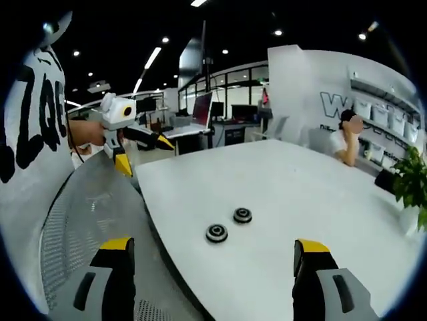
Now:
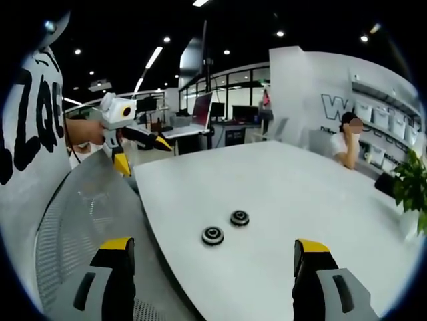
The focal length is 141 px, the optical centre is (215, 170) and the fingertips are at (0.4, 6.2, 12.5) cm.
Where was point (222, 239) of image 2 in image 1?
[226, 236]
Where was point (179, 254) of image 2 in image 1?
[184, 252]
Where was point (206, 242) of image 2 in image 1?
[210, 239]
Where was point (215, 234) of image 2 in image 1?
[219, 231]
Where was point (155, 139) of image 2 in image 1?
[156, 138]
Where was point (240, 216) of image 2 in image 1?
[243, 213]
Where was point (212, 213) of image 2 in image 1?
[215, 211]
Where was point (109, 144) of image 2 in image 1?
[110, 144]
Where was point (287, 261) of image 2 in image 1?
[288, 260]
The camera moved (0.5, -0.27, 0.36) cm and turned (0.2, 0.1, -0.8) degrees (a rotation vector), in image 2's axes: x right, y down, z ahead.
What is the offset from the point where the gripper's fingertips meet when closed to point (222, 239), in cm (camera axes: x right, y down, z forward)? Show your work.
Same point in image 1: (226, 236)
Lens distortion: small
Corrected for the turn = (226, 236) rotated by (-0.2, -0.1, 0.8) degrees = (225, 237)
Shift in x = 225 − 222 = 3 px, too small to triangulate
Estimated depth ≈ 25.4 cm
Right of the camera ≈ 1.5 cm
Down from the camera ≈ 13.7 cm
From the fingertips = (right, down, depth) − fingertips = (1.5, 13.7, 25.4) − (0.4, 6.2, 12.5) = (1.1, 7.5, 12.9) cm
Between the fingers? no
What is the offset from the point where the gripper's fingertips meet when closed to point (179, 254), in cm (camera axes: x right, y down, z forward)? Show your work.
Same point in image 1: (184, 252)
Lens distortion: too large to triangulate
Estimated depth ≈ 22.5 cm
Right of the camera ≈ -6.6 cm
Down from the camera ≈ 15.8 cm
From the fingertips = (right, down, depth) − fingertips = (-6.6, 15.8, 22.5) − (0.4, 6.2, 12.5) = (-7.0, 9.6, 10.0) cm
Between the fingers? no
